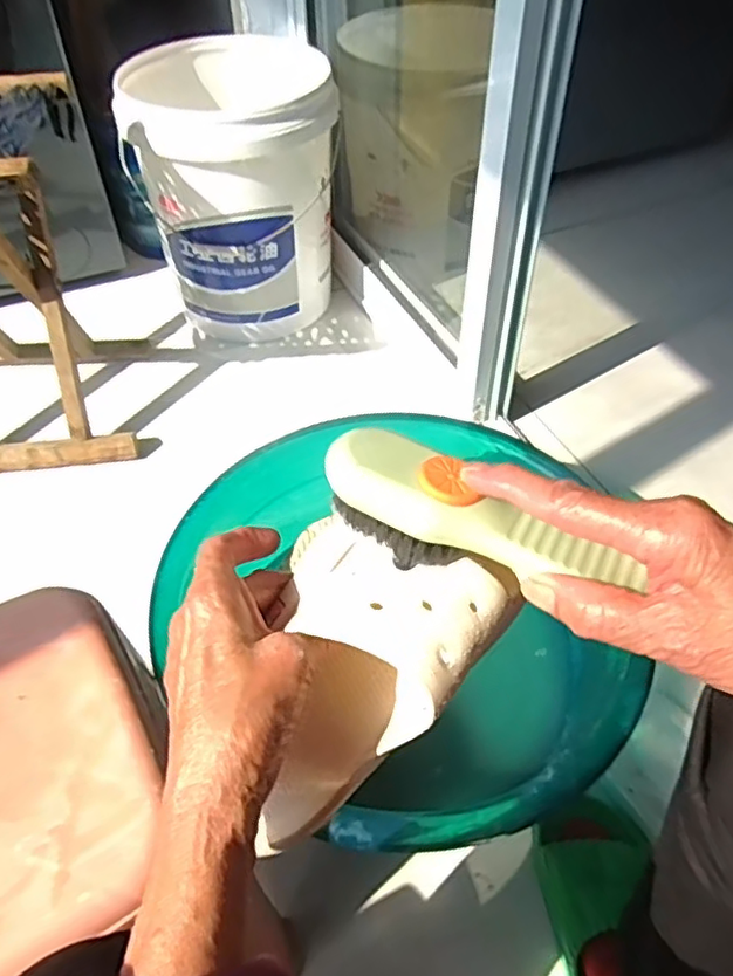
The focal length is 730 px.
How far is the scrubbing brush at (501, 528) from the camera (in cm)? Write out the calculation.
Edge pixels: (333, 441), (638, 592)
Actual size across the line of sight ≈ 14.2 cm
Size in pixels = √((638 − 333)² + (592 − 441)²) = 340 px
Distance from the camera = focal length × actual size / size in pixels = 730 × 14.2 / 340 = 30.5 cm
